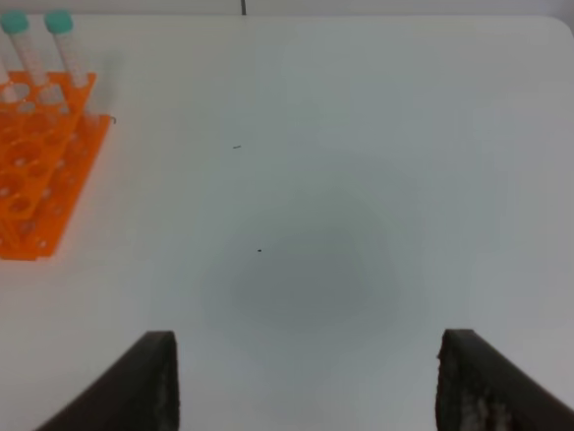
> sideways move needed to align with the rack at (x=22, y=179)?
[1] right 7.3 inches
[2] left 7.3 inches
[2] left 7.3 inches
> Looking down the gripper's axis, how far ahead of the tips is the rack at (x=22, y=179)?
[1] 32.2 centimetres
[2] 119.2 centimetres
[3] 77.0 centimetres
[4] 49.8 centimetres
[1] 32.2 centimetres
